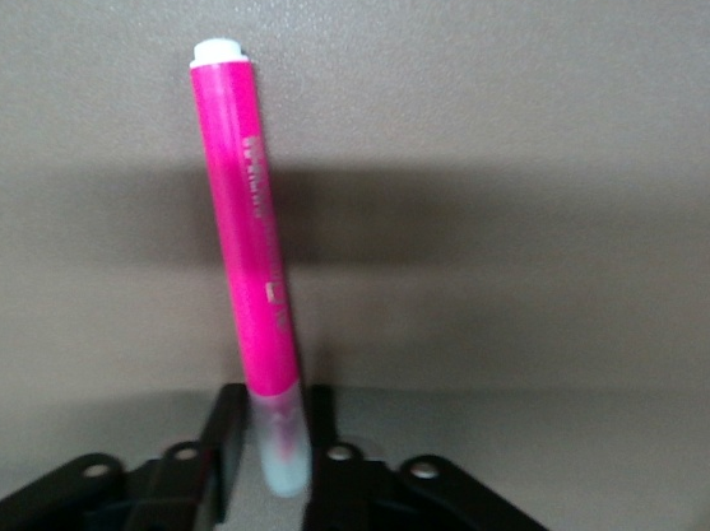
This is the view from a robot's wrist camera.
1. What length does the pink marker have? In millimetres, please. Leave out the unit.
134
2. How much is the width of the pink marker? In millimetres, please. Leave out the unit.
15
